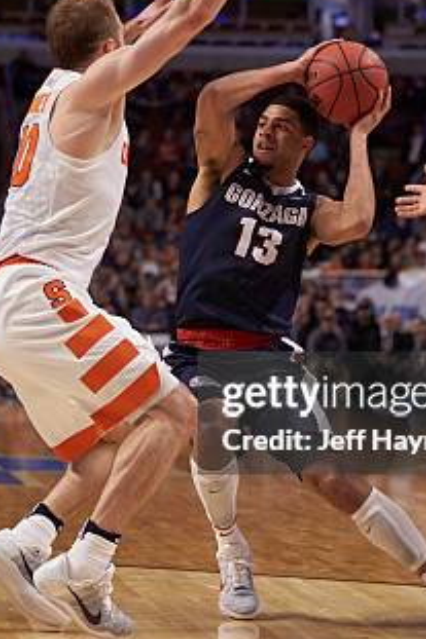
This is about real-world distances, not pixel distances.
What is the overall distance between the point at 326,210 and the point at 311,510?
4.34 metres

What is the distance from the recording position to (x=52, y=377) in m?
6.08

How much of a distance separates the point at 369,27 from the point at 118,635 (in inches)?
1245

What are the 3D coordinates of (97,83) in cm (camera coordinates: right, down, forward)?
(-37, -76, 594)

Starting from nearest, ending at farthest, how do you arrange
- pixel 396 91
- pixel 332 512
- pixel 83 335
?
pixel 83 335
pixel 332 512
pixel 396 91

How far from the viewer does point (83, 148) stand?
6087 millimetres

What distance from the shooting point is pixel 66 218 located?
616cm

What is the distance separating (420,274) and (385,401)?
363 inches

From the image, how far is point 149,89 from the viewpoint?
34.9 metres

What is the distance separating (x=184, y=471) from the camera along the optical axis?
14.3 m

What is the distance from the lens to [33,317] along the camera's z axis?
6078 millimetres

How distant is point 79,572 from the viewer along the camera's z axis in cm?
602

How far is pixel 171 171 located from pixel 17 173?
986 inches

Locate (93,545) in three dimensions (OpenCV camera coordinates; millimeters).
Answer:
(-384, 729, 6030)

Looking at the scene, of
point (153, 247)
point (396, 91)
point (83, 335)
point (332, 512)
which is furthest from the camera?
point (396, 91)

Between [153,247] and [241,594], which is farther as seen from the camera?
[153,247]

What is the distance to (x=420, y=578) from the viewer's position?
24.1ft

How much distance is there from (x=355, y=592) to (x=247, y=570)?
0.80m

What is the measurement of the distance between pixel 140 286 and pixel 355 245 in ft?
11.3

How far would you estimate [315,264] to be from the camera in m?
26.1

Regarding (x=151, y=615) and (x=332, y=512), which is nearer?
(x=151, y=615)

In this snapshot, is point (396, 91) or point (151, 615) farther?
point (396, 91)

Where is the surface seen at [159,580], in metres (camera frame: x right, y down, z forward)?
(-0.22, 1.09, 7.82)
